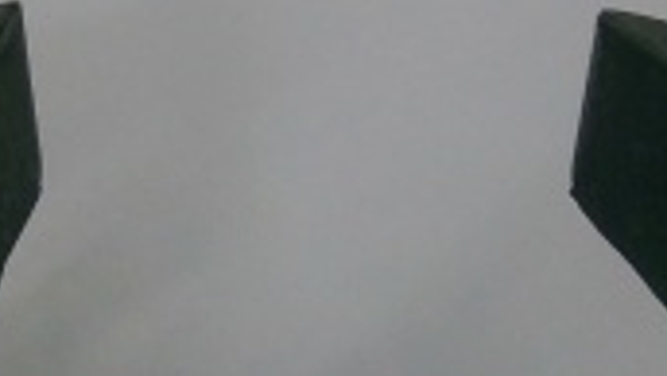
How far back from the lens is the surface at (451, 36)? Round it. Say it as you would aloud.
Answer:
Eight inches
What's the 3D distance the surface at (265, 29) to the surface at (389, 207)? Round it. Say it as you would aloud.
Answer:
Two inches
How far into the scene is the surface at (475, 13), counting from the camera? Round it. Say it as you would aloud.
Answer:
Nine inches
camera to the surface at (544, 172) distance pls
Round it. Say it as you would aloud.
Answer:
Eight inches
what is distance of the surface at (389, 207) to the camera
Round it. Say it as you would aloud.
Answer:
Eight inches
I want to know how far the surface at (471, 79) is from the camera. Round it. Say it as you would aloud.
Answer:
Eight inches
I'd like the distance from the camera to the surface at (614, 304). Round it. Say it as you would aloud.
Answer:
Eight inches
